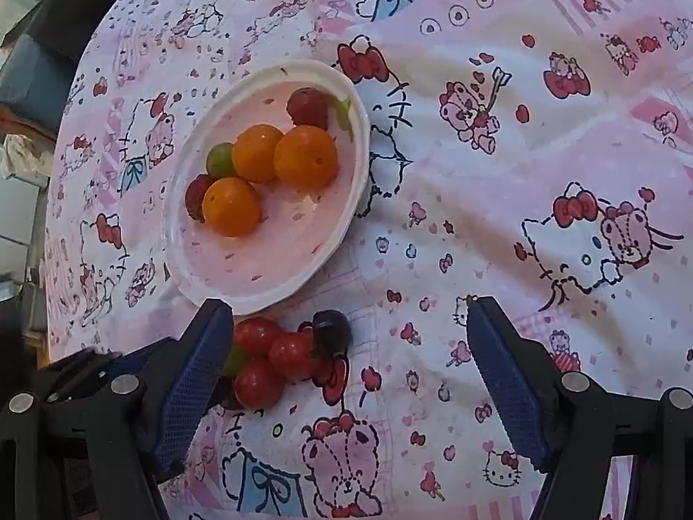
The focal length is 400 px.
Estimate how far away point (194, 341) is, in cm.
9.2
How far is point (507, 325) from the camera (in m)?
0.096
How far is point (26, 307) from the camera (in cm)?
127.7
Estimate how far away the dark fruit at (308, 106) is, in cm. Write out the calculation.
True size: about 3.0 cm
Edge pixels: (287, 103), (328, 110)
Size in the image = sqrt((328 - 287)^2 + (110 - 103)^2) = 42 px
Distance = focal length * true size / size in the image = 400 * 3.0 / 42 = 28.6 cm
